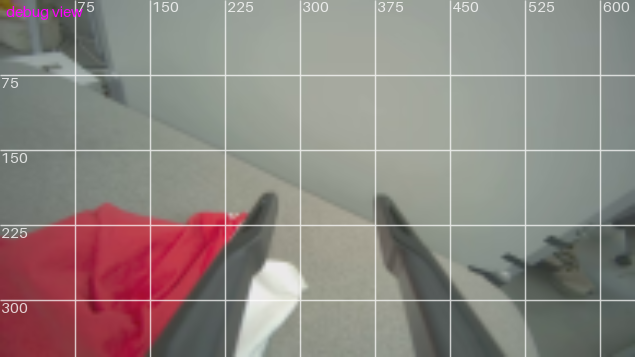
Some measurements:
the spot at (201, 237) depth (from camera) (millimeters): 228
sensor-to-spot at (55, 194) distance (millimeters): 257
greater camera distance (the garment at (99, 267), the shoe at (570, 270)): shoe
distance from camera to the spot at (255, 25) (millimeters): 455
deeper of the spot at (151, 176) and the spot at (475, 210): spot at (475, 210)
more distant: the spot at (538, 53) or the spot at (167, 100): spot at (167, 100)
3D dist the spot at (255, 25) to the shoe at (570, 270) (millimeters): 1335
